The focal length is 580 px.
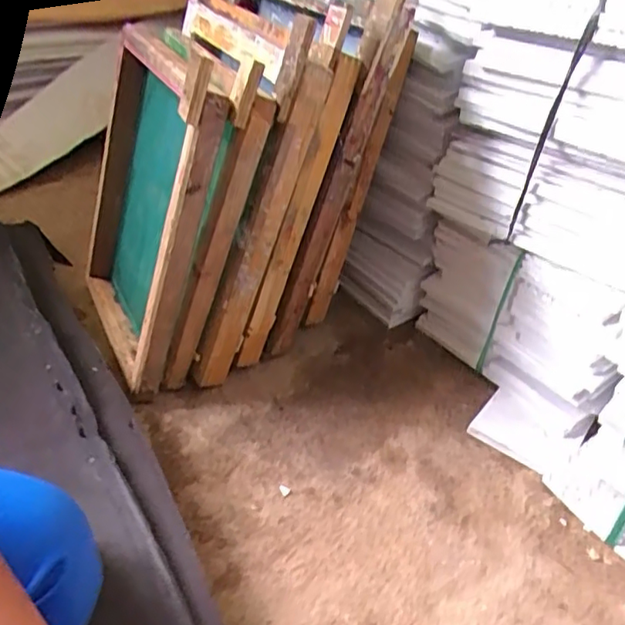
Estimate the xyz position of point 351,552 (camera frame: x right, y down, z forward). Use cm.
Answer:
(4.1, 25.2, 61.1)

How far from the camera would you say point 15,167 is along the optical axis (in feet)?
3.513

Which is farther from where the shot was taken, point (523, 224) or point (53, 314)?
point (53, 314)

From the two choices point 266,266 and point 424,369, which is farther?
point 424,369

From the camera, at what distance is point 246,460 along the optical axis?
685 millimetres

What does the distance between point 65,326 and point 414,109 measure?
1.711ft

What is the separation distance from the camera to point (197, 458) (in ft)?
2.259

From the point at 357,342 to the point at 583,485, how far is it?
37.6 centimetres

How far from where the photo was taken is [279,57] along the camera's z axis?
597 millimetres

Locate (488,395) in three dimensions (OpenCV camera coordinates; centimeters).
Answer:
(23.4, 11.0, 77.4)

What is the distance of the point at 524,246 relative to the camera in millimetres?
644

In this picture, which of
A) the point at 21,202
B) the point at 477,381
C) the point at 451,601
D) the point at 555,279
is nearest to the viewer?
the point at 451,601

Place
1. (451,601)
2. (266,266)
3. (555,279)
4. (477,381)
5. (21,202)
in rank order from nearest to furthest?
(451,601) → (555,279) → (266,266) → (477,381) → (21,202)

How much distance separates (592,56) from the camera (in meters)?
0.531

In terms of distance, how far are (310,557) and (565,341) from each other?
368 mm

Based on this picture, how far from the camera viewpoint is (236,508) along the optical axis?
638 mm

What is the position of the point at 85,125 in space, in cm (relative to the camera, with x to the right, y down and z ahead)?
(-48.1, -39.6, 123.3)

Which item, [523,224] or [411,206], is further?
[411,206]

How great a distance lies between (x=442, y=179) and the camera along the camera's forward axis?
0.705 m

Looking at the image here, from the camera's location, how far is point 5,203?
103.2 cm

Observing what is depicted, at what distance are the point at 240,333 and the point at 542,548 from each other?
423 millimetres

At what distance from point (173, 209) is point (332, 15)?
259mm

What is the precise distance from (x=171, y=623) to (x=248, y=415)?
0.933ft
